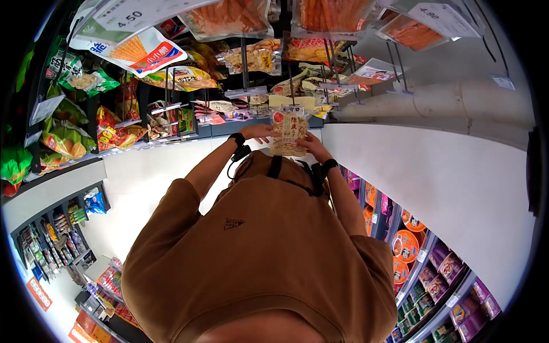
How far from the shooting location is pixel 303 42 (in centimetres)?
37.7

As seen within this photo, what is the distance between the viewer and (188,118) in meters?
0.954

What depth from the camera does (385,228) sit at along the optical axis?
0.903 m

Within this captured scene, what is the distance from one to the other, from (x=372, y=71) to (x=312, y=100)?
0.283m

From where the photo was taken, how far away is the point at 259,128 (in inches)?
23.44

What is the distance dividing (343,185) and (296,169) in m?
0.158

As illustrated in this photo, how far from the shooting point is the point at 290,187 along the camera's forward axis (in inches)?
17.18

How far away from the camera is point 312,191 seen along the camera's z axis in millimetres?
520

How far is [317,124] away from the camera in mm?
1283

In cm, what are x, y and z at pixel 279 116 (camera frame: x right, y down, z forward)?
(3.1, -21.0, 66.8)

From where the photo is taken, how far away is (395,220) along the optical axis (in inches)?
28.47

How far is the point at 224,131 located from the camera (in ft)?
4.351

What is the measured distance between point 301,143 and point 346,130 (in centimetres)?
38.7

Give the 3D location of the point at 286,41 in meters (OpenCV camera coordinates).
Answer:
(0.041, -0.354, 0.386)

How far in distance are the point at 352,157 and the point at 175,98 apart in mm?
1016

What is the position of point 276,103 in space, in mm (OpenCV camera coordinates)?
(22, -257, 647)

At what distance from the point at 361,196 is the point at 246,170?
94.5 cm
